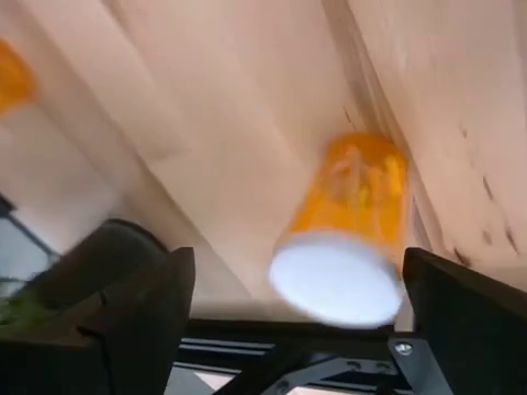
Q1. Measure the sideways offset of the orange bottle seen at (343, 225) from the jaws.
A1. 0.4 inches to the right, approximately.

